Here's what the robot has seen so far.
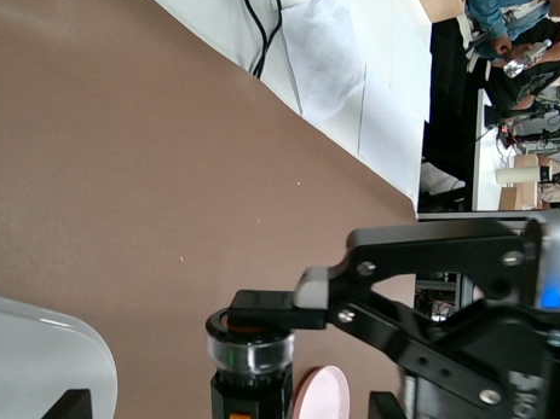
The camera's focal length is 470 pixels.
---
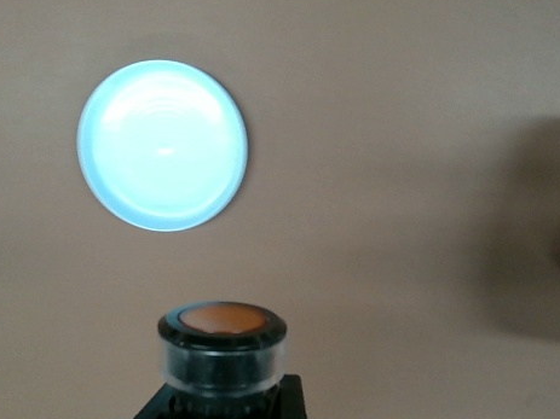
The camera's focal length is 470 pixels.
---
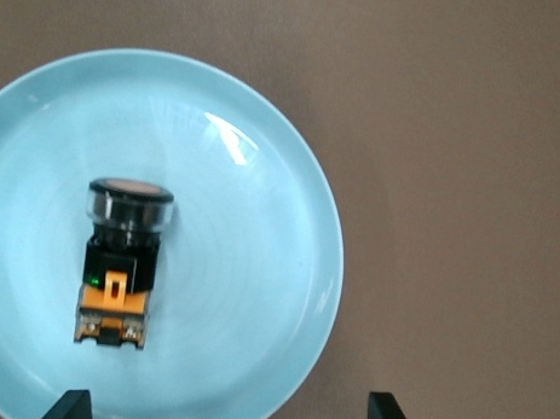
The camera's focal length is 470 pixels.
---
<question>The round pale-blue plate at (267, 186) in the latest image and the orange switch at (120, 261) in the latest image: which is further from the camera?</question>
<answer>round pale-blue plate</answer>
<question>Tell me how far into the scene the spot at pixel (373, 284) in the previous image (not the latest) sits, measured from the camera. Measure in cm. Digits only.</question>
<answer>55.5</answer>
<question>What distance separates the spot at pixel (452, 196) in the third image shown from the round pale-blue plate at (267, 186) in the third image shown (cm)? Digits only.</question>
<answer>9.3</answer>
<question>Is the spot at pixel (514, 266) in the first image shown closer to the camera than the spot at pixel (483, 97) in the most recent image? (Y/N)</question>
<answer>Y</answer>
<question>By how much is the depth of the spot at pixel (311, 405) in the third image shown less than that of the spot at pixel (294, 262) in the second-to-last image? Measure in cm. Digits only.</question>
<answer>31.7</answer>
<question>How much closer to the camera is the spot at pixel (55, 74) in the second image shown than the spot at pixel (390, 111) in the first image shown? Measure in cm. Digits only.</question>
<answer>61.3</answer>
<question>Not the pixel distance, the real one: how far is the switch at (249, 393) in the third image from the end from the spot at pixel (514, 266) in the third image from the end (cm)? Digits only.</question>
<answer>11.6</answer>
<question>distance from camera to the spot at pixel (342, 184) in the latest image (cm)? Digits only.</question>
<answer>23.2</answer>
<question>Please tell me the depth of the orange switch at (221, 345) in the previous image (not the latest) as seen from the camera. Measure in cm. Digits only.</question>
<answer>11.8</answer>
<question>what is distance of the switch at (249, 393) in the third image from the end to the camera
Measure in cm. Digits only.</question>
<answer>18.9</answer>
